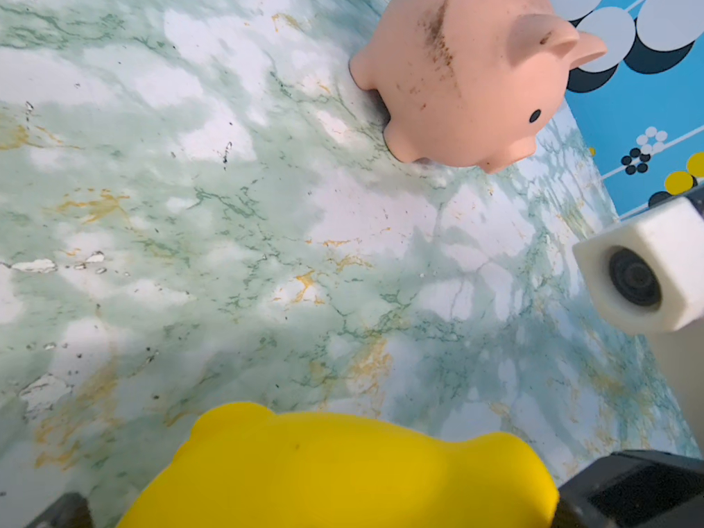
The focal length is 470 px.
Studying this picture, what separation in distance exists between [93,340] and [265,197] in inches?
3.80

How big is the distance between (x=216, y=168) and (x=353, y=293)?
0.085 meters

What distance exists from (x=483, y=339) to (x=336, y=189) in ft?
0.422

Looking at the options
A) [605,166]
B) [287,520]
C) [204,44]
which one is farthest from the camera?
[605,166]

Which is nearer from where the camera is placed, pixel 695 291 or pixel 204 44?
pixel 695 291

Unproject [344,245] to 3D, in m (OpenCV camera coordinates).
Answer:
(-0.005, -0.009, 0.234)

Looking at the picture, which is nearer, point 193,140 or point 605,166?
point 193,140

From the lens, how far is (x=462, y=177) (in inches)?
14.00

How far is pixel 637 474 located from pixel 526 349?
176 mm

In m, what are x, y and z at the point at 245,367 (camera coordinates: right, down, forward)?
(-0.040, 0.036, 0.172)

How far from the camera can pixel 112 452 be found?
5.16 inches

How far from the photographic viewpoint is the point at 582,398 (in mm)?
363

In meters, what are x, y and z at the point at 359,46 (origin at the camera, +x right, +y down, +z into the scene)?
(0.004, -0.138, 0.315)

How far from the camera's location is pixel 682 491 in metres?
0.148

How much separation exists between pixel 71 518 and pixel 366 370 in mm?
143

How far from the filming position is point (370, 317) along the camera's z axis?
0.756 feet

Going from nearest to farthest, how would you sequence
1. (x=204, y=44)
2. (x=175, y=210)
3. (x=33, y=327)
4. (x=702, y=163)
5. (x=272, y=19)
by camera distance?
(x=33, y=327) → (x=175, y=210) → (x=204, y=44) → (x=272, y=19) → (x=702, y=163)

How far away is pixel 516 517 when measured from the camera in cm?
9.3

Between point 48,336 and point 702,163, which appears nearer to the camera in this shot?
point 48,336

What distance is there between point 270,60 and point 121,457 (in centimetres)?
19.3

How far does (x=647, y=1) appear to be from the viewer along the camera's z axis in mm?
620

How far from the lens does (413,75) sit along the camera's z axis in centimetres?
25.7

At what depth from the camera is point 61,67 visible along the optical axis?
159 mm
